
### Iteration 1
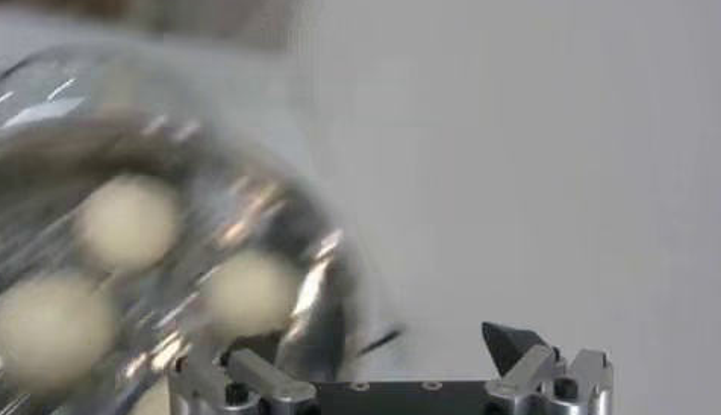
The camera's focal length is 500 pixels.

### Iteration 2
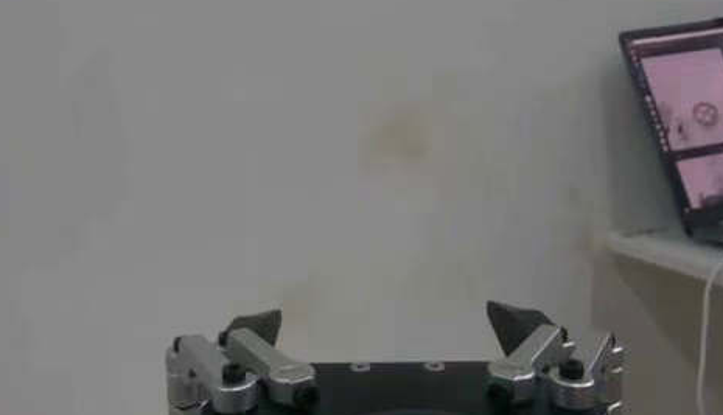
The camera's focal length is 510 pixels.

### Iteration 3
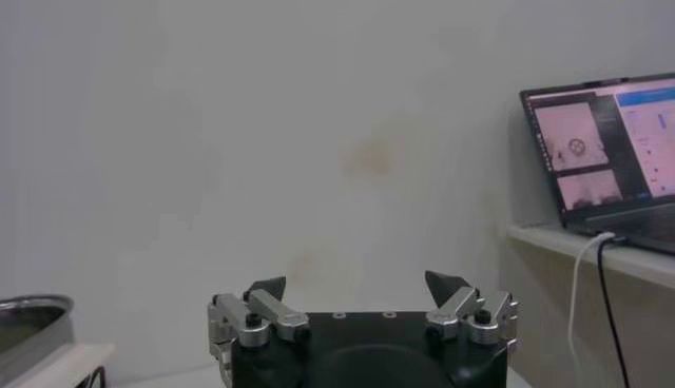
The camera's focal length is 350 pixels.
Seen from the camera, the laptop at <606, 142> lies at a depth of 25.2 inches.
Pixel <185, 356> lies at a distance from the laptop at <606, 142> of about 33.6 inches.
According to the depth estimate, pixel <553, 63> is 26.6 inches from the camera.
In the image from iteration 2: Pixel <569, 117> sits 25.8 inches from the camera.
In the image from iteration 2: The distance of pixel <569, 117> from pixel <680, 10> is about 8.5 inches.
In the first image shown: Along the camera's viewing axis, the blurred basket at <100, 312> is 13.3 inches out.
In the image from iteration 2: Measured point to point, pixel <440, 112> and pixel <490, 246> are 7.1 inches apart.
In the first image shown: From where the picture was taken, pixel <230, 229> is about 18.1 inches away.
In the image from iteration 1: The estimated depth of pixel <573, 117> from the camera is 16.7 inches.
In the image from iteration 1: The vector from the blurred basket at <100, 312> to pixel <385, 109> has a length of 17.5 inches.
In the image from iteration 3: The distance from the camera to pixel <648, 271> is 15.8 inches.
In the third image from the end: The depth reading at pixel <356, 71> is 28.8 inches.
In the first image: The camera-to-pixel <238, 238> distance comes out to 18.0 inches.
